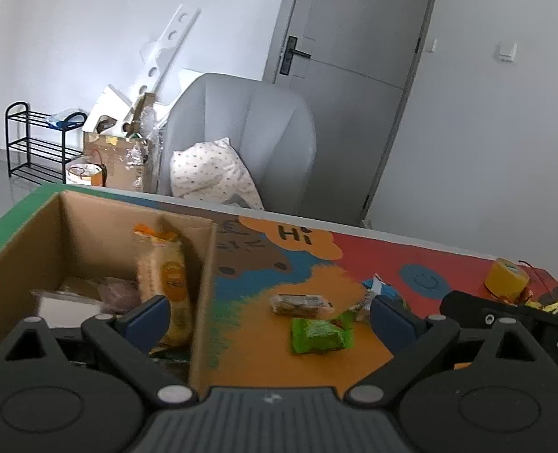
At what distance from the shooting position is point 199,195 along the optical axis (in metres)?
0.931

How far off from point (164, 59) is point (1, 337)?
1.741 meters

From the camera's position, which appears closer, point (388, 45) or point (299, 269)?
point (299, 269)

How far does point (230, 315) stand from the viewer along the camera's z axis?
12.89 inches

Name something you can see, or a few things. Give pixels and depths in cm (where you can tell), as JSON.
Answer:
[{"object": "brown-wrapped bar", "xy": [298, 304], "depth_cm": 34.0}, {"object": "cardboard box", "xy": [204, 278]}, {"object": "green packet", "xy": [318, 336], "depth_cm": 29.9}, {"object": "orange-labelled packet", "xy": [168, 278], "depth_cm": 23.9}, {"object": "painted table", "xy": [362, 252], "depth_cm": 50.8}]

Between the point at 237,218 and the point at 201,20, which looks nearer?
the point at 237,218

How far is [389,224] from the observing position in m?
1.828

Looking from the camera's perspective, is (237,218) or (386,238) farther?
(386,238)

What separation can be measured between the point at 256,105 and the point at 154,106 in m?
0.925

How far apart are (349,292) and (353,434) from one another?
1.229 feet

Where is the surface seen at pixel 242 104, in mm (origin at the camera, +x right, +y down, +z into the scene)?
(-117, -393, 1004)

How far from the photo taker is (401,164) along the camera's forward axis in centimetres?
179.3

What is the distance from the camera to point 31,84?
1581 mm

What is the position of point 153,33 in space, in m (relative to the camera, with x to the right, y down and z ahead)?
(-0.715, -1.108, 1.547)

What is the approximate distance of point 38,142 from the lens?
1.776 m

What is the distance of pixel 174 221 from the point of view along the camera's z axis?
275 mm

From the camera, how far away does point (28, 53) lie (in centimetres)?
147.7

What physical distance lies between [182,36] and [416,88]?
4.534 feet
